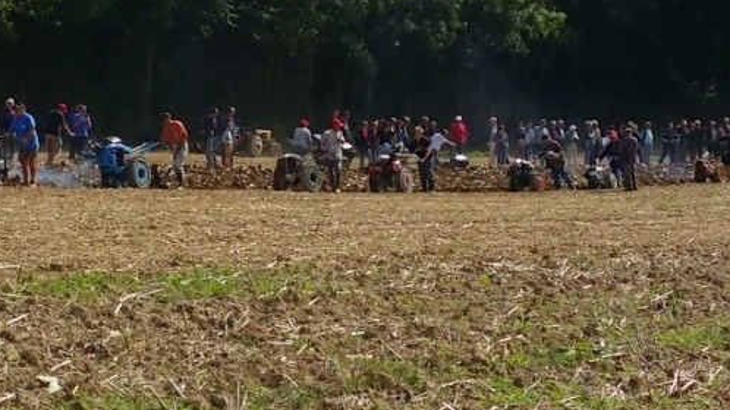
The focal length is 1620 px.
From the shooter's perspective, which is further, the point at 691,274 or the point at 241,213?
the point at 241,213

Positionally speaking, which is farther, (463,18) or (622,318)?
(463,18)

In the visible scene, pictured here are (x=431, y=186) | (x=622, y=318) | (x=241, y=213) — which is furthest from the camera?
(x=431, y=186)

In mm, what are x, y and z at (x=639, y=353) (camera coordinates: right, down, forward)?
(2175, 1176, 13132)

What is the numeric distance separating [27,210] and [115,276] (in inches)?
348

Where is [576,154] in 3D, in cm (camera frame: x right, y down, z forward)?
(718, -173, 5572)

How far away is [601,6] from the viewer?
71446 millimetres

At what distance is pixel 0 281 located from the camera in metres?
13.8

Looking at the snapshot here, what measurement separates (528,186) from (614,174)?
10.1 feet

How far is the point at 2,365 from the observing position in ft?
35.7

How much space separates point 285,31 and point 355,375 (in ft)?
146

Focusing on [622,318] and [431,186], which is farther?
[431,186]

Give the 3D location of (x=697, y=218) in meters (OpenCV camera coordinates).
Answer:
(5.32, 0.21, 26.53)

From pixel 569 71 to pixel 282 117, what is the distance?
61.4 ft

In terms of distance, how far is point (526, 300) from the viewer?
14.9 m

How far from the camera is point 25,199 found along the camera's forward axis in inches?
1004

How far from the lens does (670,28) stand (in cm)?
7442

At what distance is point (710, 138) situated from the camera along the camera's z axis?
183ft

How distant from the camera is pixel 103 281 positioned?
46.2 feet

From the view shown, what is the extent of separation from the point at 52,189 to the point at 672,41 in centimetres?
5015

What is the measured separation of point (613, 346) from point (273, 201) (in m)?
15.7

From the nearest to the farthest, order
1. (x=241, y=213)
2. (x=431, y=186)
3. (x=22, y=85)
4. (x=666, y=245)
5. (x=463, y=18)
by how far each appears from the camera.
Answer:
1. (x=666, y=245)
2. (x=241, y=213)
3. (x=431, y=186)
4. (x=22, y=85)
5. (x=463, y=18)

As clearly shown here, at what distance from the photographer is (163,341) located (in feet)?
39.3
